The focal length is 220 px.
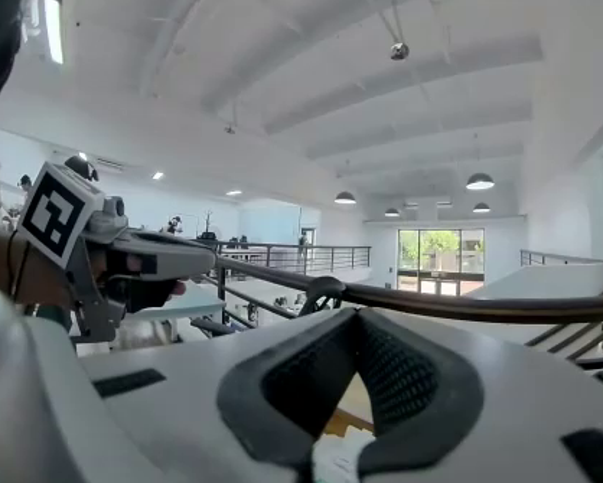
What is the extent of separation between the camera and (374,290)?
0.838 m

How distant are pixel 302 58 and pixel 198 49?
1.501 meters

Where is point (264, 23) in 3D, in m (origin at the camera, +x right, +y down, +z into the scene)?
(-0.620, -2.490, 1.867)

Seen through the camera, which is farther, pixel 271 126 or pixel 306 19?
pixel 271 126

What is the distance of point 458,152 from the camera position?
156.08 inches

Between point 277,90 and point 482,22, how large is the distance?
3273 mm

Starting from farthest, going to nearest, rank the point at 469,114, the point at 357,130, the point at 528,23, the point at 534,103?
1. the point at 357,130
2. the point at 469,114
3. the point at 534,103
4. the point at 528,23

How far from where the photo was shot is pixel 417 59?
1.996m

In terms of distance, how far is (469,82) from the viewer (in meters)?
2.039

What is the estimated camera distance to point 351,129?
13.816ft

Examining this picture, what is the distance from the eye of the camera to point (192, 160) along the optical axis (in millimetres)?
5023

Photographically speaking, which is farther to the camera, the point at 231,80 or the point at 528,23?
the point at 231,80

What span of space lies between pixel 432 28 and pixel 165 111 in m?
4.805

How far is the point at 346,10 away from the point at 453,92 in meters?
2.184

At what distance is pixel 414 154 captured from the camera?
4.624 meters

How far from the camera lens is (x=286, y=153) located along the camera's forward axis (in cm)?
553.0

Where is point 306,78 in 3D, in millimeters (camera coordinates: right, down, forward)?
(-49, -2535, 2885)

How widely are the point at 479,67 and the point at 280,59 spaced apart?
274.6cm

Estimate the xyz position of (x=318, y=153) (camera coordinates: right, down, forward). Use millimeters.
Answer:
(360, -2234, 5302)

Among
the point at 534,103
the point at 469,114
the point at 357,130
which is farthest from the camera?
the point at 357,130

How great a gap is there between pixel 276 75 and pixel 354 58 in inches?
50.96

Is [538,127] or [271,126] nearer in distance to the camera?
[538,127]

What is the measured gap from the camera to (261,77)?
265.3 cm
